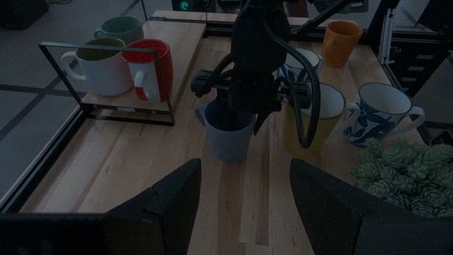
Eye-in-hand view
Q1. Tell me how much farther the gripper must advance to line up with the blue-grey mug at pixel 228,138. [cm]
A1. Roughly 24.7 cm ahead of the tips.

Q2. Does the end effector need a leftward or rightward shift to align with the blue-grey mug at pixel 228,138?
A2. Pretty sure it's left.

